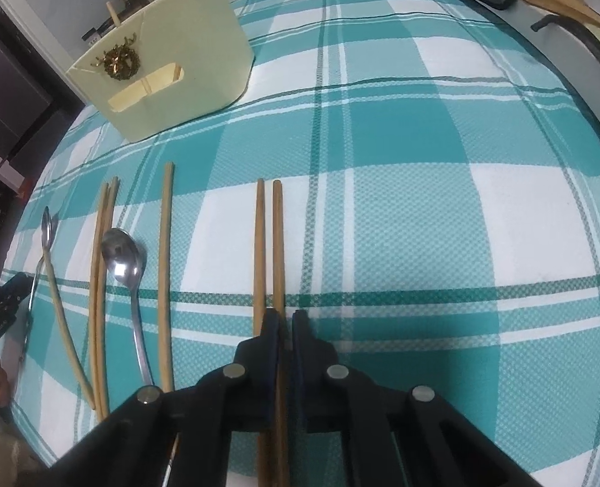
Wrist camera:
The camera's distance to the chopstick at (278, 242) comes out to 15.1 centimetres.
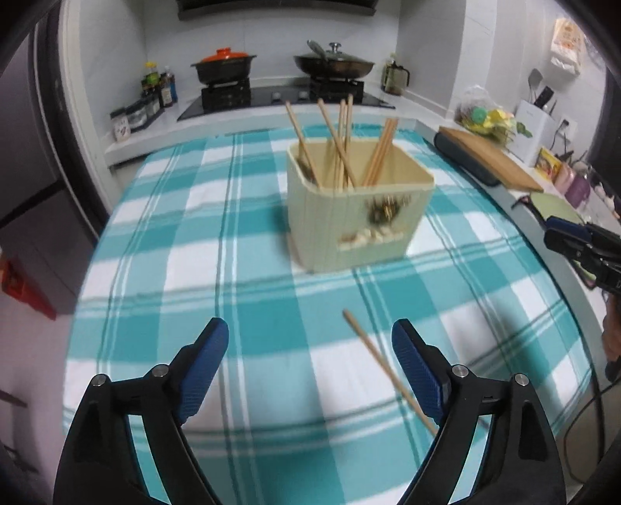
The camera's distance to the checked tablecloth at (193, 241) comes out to 32.6 centimetres.
